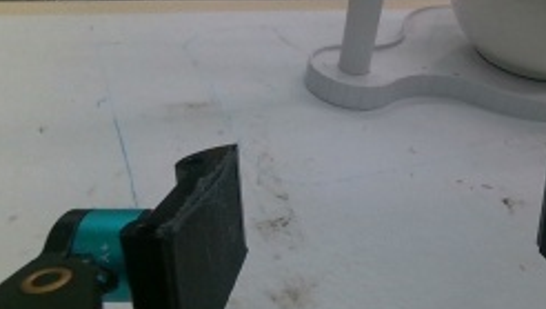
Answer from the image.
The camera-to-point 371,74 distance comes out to 303 millimeters.
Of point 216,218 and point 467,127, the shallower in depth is point 216,218.
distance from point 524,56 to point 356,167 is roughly 149 millimeters
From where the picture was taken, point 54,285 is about 70 millimeters away.
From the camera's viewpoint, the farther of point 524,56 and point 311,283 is point 524,56.
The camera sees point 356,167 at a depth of 247 millimeters.
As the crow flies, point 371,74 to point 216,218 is 231 millimeters.
